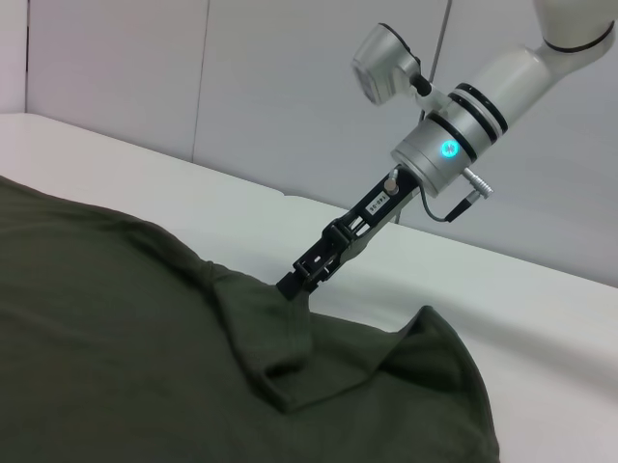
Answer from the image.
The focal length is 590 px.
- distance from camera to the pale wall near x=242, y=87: 94.5 centimeters
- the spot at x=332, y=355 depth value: 48.2 centimeters
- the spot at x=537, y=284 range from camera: 73.8 centimeters
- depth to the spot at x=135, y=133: 106.3 centimeters
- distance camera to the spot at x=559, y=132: 76.8 centimeters
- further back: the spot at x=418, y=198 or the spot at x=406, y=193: the spot at x=418, y=198
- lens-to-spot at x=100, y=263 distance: 57.9 centimeters
